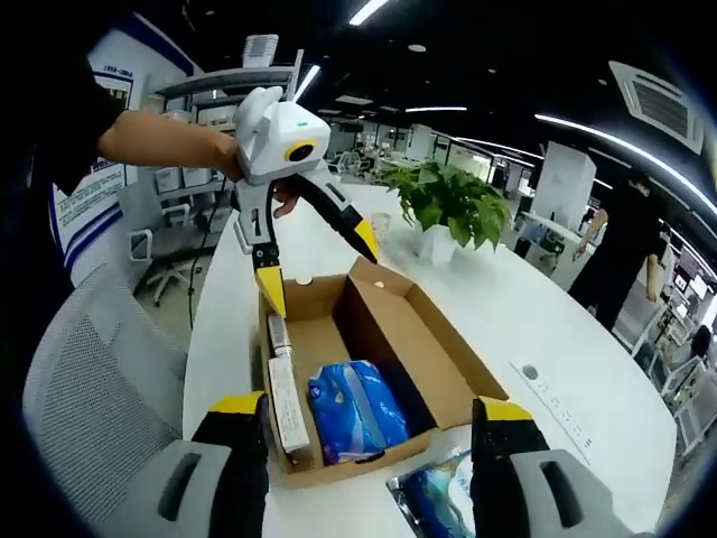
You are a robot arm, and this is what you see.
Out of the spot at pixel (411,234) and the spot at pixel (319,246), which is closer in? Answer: spot at pixel (319,246)
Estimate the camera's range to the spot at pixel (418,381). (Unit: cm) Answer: 25
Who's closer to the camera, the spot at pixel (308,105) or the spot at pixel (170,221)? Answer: spot at pixel (170,221)
